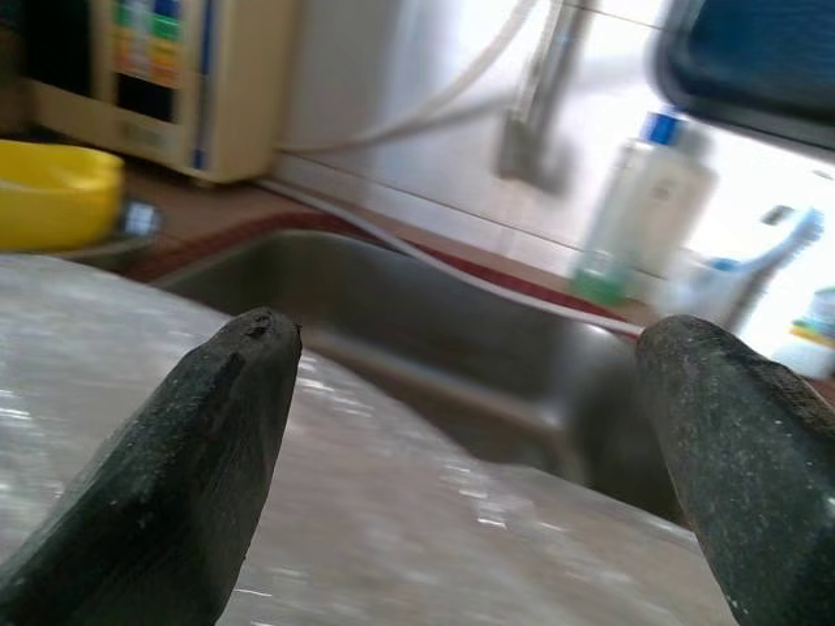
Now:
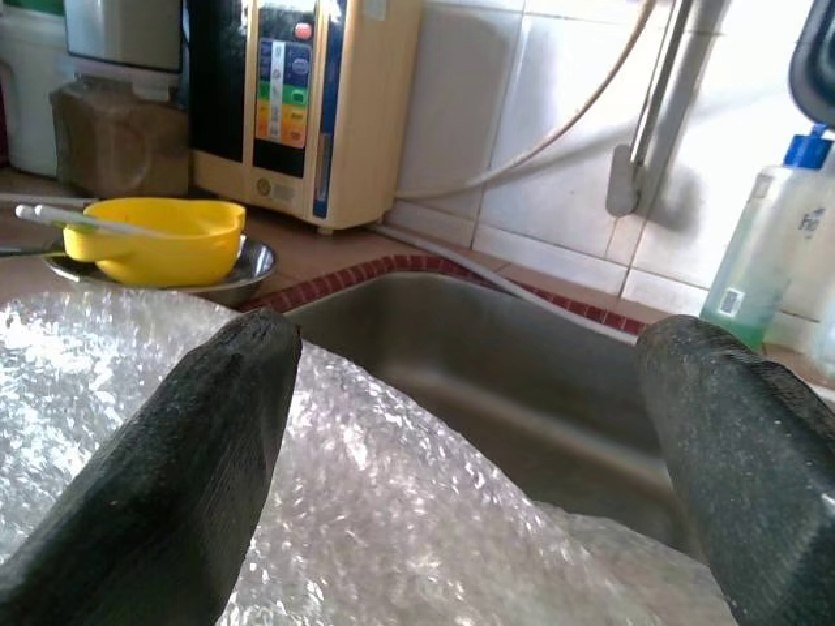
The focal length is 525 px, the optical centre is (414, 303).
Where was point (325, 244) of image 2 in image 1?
[204, 198]
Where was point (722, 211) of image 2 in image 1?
[592, 178]
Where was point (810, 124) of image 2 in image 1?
[662, 103]
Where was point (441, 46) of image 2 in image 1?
out of view
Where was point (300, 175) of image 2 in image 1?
[172, 120]
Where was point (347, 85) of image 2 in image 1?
[229, 22]
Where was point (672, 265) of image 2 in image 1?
[548, 226]
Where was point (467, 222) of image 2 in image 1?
[355, 178]
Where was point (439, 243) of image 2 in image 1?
[326, 199]
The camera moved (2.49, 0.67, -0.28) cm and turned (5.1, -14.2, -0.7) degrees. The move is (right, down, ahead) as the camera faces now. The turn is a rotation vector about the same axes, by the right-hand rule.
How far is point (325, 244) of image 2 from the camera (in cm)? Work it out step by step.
Match in image 1: (204, 198)
Lens distortion: small
Without the rotation = (204, 198) rotated by (-5.1, 14.2, 0.7) degrees = (347, 250)
Shift in x = 347 - 325 = 22 px
Pixels from centre = 347 - 414 = -67 px
Depth = (focal length * move right - pixels from centre * move ahead) / shift = (525 * 2.49 - (-67) * (-0.28)) / 22 = (1307.25 - 18.76) / 22 = 1288.49 / 22 = 58.6 cm
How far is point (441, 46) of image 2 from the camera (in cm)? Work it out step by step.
Match in image 1: out of view, so can't triangulate
Estimated depth: about 63.3 cm
